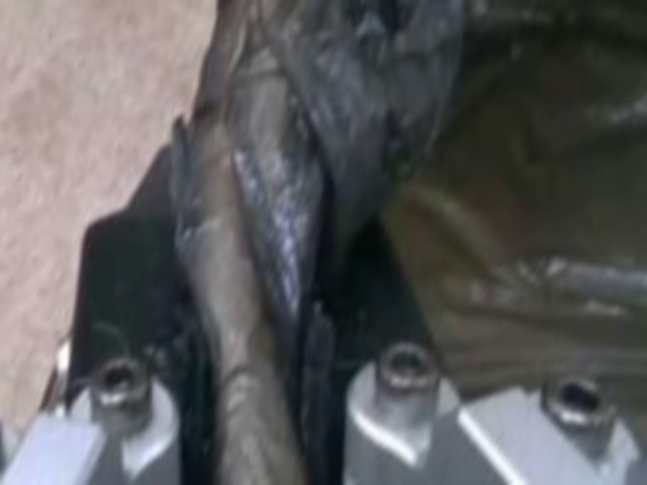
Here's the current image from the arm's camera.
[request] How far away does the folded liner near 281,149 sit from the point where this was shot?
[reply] approximately 0.130 m
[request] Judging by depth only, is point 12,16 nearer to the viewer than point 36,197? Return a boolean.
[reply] false
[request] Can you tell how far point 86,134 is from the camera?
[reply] approximately 0.700 m
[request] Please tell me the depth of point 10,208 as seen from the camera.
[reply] approximately 0.643 m
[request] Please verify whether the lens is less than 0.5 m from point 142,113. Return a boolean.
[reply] false
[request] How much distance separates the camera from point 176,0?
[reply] approximately 0.814 m
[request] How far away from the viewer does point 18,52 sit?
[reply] approximately 0.740 m
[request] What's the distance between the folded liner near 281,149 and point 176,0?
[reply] approximately 0.722 m
